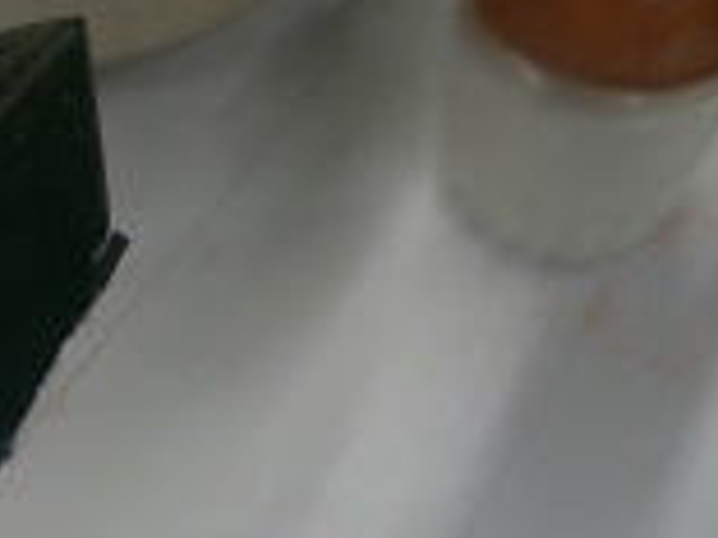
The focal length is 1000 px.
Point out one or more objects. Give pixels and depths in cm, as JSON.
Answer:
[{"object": "cup", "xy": [573, 158], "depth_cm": 19.8}]

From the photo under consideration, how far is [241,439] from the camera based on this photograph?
22.8 centimetres

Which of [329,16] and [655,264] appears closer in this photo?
[655,264]

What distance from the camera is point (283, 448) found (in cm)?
22.7

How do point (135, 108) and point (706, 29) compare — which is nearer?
point (706, 29)

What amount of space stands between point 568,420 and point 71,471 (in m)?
0.110

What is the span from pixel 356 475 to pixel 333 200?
69mm

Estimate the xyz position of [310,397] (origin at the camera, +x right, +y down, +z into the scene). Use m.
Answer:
(-0.011, 0.029, 0.232)

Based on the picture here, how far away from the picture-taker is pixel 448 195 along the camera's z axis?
25.3 centimetres

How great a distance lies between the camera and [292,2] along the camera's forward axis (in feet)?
0.905

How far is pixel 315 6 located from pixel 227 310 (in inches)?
3.60

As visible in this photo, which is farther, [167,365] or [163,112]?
[163,112]

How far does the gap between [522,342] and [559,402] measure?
0.054 ft

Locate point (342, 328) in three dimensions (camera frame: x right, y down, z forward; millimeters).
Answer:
(-3, 14, 239)

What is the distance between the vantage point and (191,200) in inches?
9.89

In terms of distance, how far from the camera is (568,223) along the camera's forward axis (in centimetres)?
22.1

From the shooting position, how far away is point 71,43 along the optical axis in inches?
3.70

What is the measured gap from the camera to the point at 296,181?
25.4 centimetres
